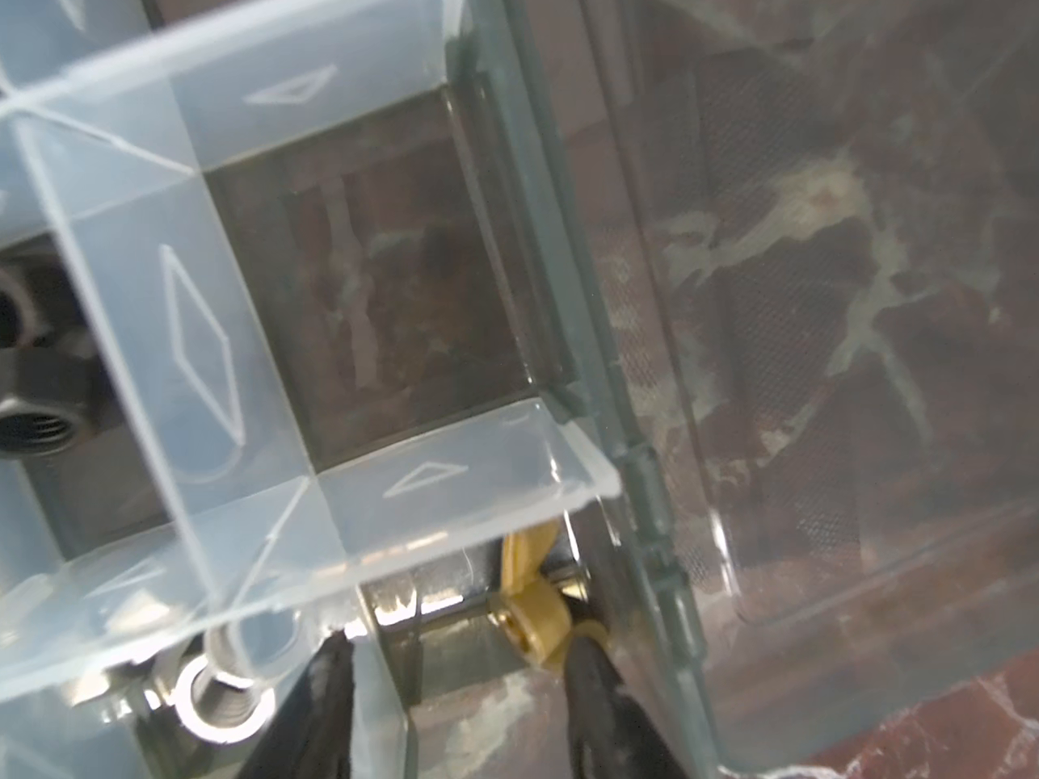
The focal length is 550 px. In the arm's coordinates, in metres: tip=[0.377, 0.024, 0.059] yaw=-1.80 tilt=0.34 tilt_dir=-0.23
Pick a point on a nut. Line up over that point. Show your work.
Nut: at (28, 395)
Spot straight below the gripper: (447, 530)
Offset right in the picture ≈ -0.085 m
Offset up in the picture ≈ 0.040 m
Picture right, in the arm's axes = (cos(yaw), sin(yaw)) = (cos(-1.80), sin(-1.80)) = (-0.227, -0.974)
Picture up, in the arm's axes = (-sin(yaw), cos(yaw)) = (0.974, -0.227)
Move = offset right · picture right + offset up · picture up = -0.085 · (-0.227, -0.974) + 0.040 · (0.974, -0.227) = (0.058, 0.074) m
Target = tip + move = (0.377, 0.024) + (0.058, 0.074) = (0.435, 0.098) m
Distance to move = √(0.058² + 0.074²) = 0.094 m
Lined up to begin with (within 0.02 m)? 0.094 ≥ 0.02, so no
